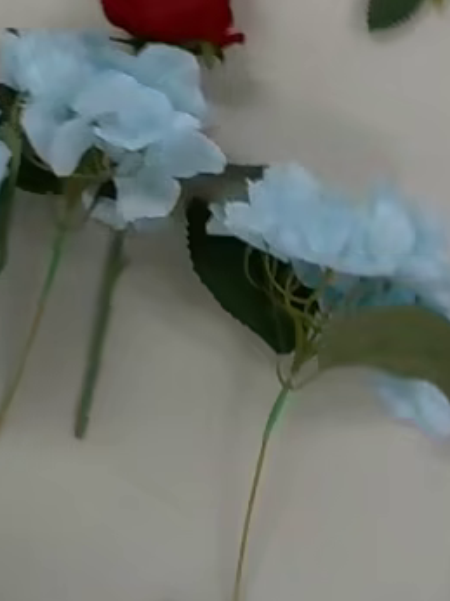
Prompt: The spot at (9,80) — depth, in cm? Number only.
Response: 38.5

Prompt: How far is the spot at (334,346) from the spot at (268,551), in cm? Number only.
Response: 15.6

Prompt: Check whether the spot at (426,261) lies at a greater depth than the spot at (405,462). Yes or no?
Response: No.

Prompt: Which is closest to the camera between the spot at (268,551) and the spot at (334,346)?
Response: spot at (334,346)

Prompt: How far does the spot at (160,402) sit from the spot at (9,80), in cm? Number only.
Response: 21.6

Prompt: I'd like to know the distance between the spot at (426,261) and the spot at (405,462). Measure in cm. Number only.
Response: 14.8

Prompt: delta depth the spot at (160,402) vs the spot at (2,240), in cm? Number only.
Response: 7.9

